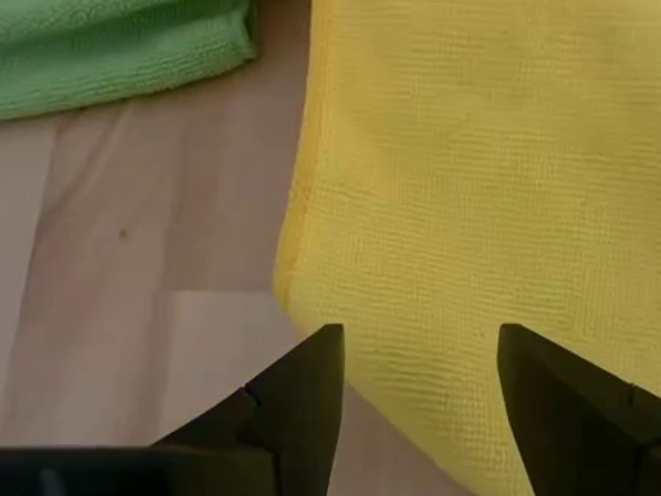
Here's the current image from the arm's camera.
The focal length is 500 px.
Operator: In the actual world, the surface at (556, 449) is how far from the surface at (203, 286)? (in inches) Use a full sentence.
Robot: The 3D distance between the surface at (556, 449) and the surface at (203, 286) comes to 4.4 inches.
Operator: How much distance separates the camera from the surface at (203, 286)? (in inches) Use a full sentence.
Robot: Judging by eye, the surface at (203, 286) is 6.2 inches from the camera.
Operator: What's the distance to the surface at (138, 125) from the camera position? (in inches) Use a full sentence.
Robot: From where the picture was taken, the surface at (138, 125) is about 6.9 inches away.
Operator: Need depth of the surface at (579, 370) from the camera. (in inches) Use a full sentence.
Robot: In camera coordinates, the surface at (579, 370) has a depth of 3.0 inches.
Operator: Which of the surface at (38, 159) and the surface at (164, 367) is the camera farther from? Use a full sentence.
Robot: Looking at the surface at (38, 159) and the surface at (164, 367), the one further back is the surface at (38, 159).
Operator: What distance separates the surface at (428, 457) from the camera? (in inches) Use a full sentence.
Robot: The distance between the camera and the surface at (428, 457) comes out to 5.2 inches.
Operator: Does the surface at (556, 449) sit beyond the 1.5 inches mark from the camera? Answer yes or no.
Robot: yes
